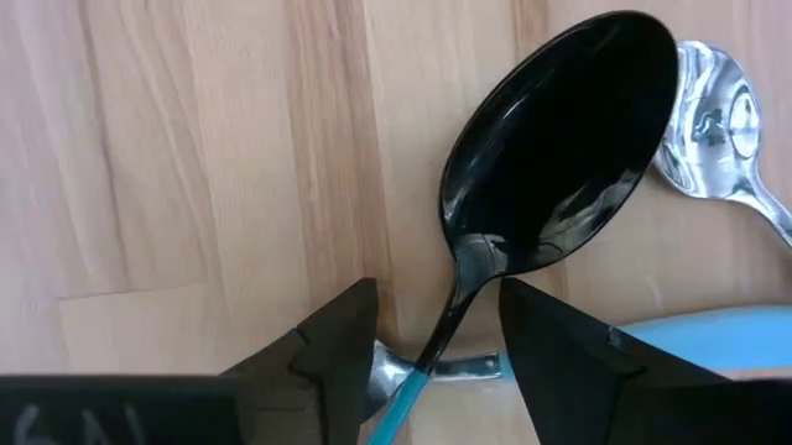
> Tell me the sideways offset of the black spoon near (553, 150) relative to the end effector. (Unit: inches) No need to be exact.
right: 1 in
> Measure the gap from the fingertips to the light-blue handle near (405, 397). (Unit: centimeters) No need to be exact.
approx. 3 cm
